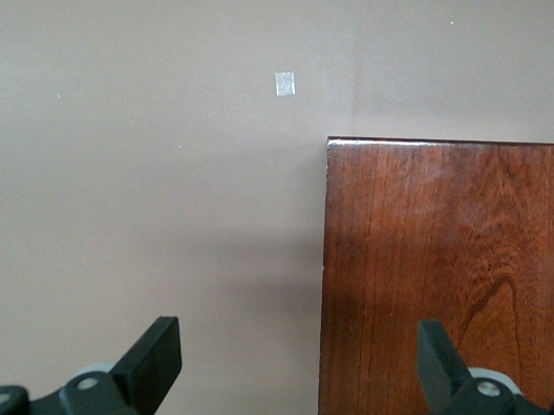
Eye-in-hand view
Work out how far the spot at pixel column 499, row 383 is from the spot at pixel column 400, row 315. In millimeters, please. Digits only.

253

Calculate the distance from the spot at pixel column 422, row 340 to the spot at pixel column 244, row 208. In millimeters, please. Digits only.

438

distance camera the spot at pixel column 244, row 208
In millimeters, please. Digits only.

566

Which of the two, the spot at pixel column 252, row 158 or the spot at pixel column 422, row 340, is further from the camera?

spot at pixel column 252, row 158

